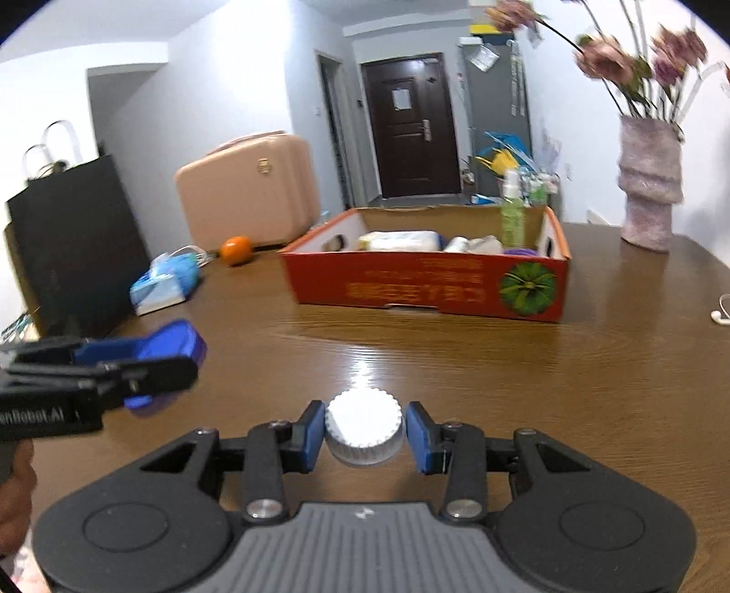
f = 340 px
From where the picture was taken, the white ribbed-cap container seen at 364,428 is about 5.5 in away.
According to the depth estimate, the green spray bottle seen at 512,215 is 17.3 in from the camera.
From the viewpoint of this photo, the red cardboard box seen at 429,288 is 13.8 in away.
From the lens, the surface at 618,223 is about 37.7 in away.
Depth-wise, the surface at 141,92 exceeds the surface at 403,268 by 84.3 in.
